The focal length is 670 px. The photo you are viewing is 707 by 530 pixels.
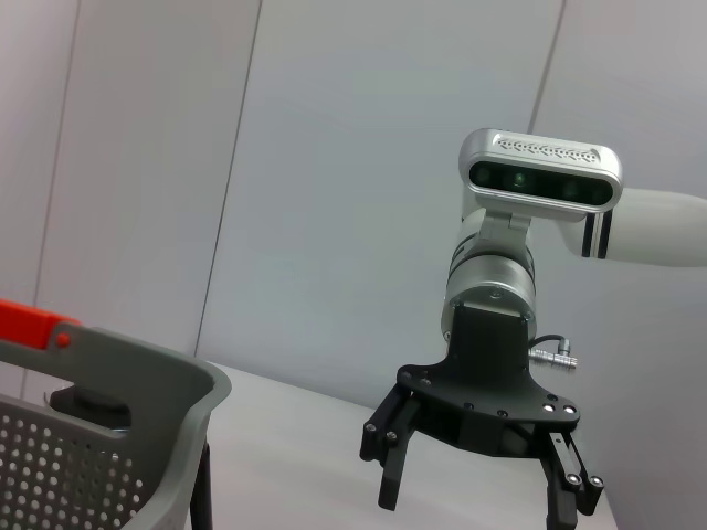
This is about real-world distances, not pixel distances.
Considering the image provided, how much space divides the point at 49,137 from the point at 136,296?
0.832ft

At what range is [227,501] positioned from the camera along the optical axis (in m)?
0.61

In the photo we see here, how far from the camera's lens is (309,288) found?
0.93 meters

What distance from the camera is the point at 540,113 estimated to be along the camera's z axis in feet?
2.73

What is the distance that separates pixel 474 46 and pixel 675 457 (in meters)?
0.56

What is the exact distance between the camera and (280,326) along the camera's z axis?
94.8cm

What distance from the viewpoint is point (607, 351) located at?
2.764 feet

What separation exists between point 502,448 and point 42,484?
291 mm

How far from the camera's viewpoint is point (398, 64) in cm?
85.9

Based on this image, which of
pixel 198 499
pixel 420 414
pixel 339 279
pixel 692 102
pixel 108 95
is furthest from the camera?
pixel 339 279

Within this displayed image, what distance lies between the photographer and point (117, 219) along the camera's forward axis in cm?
69.0

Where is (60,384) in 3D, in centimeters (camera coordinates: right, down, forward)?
(-27.1, 11.0, 64.6)

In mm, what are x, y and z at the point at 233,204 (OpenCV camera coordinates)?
(-156, -90, 939)

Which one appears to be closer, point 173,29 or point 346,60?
point 173,29

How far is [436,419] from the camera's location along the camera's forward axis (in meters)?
0.37

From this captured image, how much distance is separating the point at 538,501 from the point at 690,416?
0.23m

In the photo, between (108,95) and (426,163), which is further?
(426,163)

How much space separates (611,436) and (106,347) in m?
0.67

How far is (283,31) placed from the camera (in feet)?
2.91

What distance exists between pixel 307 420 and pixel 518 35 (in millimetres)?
535

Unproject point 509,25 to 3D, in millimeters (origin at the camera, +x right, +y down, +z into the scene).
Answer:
(199, -297, 825)

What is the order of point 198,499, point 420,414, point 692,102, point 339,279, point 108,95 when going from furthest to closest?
point 339,279 → point 692,102 → point 108,95 → point 198,499 → point 420,414
